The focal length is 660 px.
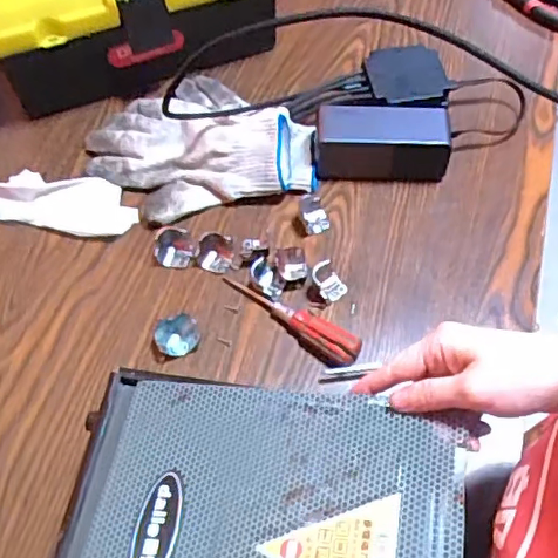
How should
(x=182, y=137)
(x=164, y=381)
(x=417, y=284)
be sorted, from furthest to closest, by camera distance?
(x=182, y=137) → (x=417, y=284) → (x=164, y=381)

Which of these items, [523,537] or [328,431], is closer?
[523,537]

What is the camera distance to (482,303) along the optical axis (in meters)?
0.596

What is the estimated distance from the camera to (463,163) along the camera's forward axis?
65.5 cm

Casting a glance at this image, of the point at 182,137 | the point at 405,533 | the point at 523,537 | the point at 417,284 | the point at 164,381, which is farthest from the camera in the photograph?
the point at 182,137

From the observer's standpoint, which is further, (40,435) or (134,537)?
(40,435)

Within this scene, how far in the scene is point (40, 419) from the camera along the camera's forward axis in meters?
0.536

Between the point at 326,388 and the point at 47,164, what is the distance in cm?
35.6

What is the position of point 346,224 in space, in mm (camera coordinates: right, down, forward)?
(64, -51, 627)

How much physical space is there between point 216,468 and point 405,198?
1.124ft

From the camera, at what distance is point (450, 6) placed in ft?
2.611

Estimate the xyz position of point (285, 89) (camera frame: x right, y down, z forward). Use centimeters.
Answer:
(0.8, -20.3, 72.3)

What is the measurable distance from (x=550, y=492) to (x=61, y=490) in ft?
1.193

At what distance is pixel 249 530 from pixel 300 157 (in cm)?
38.4

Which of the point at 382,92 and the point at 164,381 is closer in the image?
the point at 164,381

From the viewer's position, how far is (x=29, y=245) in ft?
2.030

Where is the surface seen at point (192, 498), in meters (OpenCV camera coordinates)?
(-0.051, 0.131, 0.397)

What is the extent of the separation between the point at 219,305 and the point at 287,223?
4.23 inches

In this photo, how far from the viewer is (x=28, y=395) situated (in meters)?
0.546

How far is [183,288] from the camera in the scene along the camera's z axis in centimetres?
59.9

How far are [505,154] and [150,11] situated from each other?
0.371 metres

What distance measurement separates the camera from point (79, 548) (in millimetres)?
404

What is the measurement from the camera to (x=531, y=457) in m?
0.335
